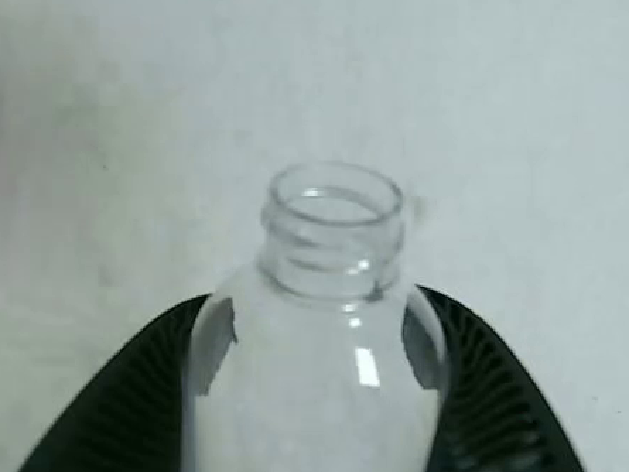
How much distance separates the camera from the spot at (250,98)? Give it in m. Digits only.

0.239

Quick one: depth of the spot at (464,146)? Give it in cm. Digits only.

25.2

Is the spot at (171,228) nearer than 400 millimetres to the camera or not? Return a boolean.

True

